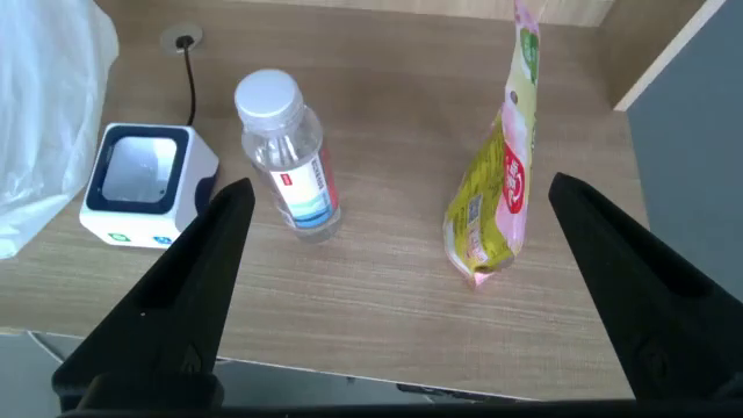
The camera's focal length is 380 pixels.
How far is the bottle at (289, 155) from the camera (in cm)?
25.7
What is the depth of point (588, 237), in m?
0.10
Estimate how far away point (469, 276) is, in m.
0.37
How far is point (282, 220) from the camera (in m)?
0.41
